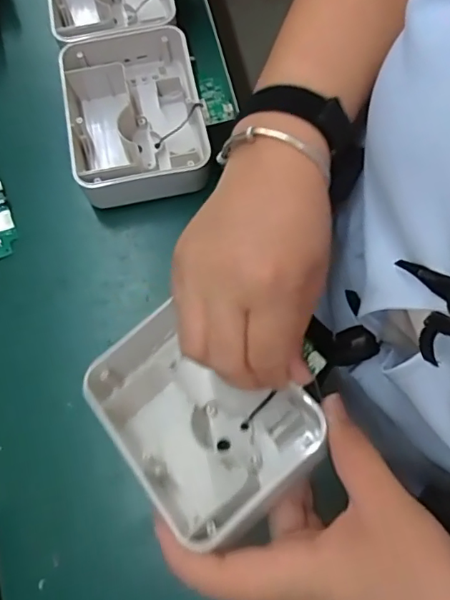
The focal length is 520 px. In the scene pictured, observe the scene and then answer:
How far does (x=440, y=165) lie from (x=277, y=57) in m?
0.13

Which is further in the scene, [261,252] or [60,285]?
[60,285]

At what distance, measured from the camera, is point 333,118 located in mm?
283

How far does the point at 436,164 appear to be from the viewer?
0.24 meters

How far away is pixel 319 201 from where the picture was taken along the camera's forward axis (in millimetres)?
267

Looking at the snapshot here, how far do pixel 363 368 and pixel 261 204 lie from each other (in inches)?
5.36

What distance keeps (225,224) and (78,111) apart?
8.54 inches

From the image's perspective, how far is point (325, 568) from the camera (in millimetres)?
261

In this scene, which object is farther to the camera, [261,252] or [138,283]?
[138,283]

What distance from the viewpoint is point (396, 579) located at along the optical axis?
25.4cm

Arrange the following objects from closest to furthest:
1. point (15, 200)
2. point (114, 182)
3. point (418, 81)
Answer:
point (418, 81)
point (114, 182)
point (15, 200)

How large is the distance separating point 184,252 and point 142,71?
0.715 ft

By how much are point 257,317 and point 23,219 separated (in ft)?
0.76

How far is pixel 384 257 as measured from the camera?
10.90 inches

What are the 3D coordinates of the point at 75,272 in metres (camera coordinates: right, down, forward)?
(-0.110, -0.022, 0.378)

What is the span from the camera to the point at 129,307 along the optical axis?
1.239ft

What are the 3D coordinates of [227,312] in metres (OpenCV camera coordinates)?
(0.001, 0.005, 0.257)

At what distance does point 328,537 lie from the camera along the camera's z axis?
272 millimetres

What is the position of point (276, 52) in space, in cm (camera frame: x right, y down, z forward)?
(3.2, -15.5, 31.0)

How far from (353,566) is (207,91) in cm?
31.7

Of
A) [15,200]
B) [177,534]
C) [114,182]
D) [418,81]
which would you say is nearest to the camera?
[418,81]

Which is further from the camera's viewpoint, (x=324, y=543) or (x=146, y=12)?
(x=146, y=12)

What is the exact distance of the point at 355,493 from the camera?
281mm
